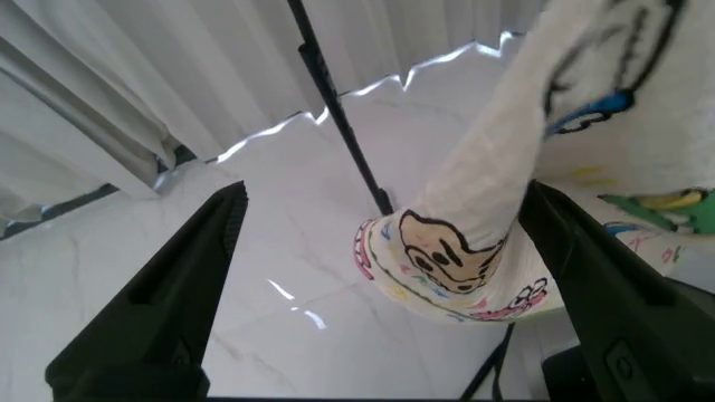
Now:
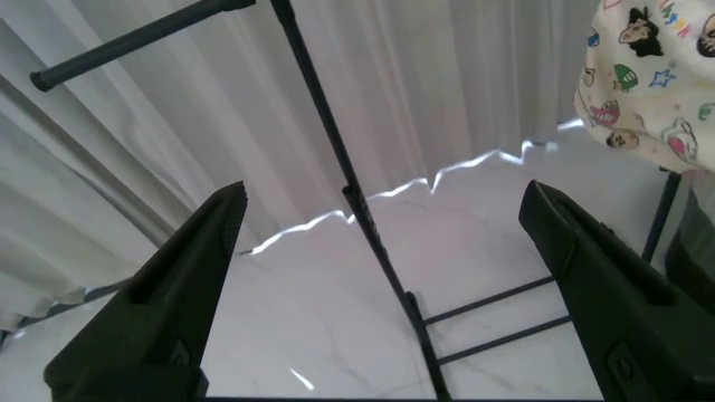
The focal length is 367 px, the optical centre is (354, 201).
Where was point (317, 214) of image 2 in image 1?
[284, 117]
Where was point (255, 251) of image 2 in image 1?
[220, 159]
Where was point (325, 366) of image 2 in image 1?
[298, 264]
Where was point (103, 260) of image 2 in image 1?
[55, 174]
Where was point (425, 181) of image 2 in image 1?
[397, 78]
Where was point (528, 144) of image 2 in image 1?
[508, 35]
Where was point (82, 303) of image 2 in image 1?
[41, 221]
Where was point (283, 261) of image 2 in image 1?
[250, 168]
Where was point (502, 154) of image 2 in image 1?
[479, 47]
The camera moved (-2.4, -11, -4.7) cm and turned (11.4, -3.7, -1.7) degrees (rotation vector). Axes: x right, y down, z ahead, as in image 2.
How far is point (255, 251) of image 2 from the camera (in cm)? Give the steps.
In image 1: (220, 159)
Lens distortion: small
With the camera's turn undone = (220, 159) rotated by (-11.4, 3.7, 1.7) degrees = (247, 229)
Parallax in y = 229 - 251 = -22 px
Pixels from centre = 229 - 201 = 28 px
Depth = (focal length * move down - pixels from centre * move ahead) / parallax = (367 * (-11) - 28 * (-4.7)) / (-22) = (-4037 - (-131.6)) / (-22) = -3905.4 / (-22) = 177.5 cm
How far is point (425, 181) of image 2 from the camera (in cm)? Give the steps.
In image 1: (397, 78)
Lens distortion: small
With the camera's turn undone = (397, 78) rotated by (-11.4, 3.7, 1.7) degrees = (421, 156)
Parallax in y = 156 - 181 = -25 px
Pixels from centre = 156 - 201 = -45 px
Depth = (focal length * move down - pixels from centre * move ahead) / parallax = (367 * (-11) - (-45) * (-4.7)) / (-25) = (-4037 - 211.5) / (-25) = -4248.5 / (-25) = 169.9 cm
